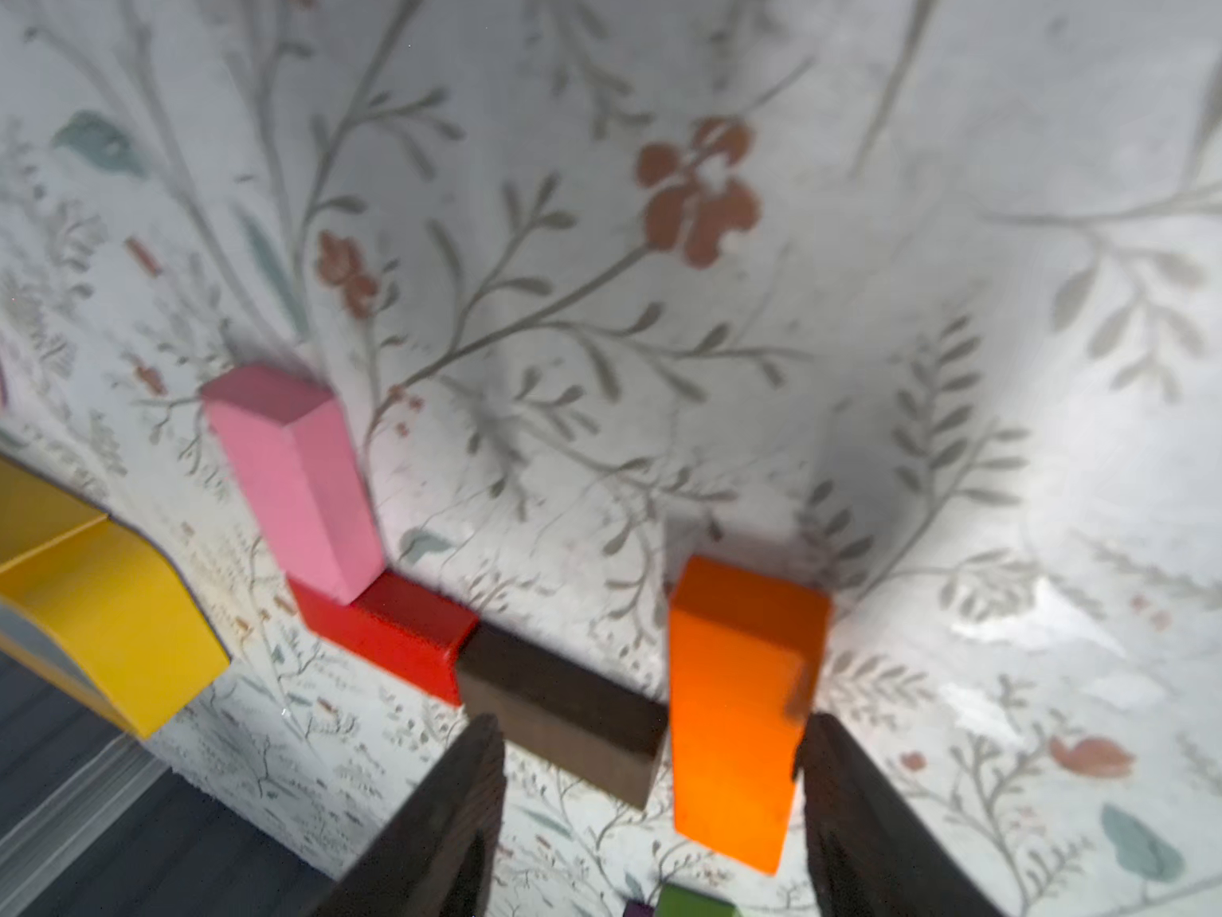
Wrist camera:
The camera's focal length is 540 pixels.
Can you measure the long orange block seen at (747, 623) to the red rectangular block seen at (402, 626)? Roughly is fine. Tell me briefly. Best guess: 11 cm.
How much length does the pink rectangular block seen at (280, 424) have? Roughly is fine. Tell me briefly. 6 cm, roughly.
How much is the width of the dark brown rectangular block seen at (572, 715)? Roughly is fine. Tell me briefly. Around 3 cm across.
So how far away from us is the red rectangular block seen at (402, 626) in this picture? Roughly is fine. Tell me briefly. Roughly 15 cm from the viewpoint.
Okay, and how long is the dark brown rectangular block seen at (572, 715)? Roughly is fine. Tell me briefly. About 6 cm, I think.
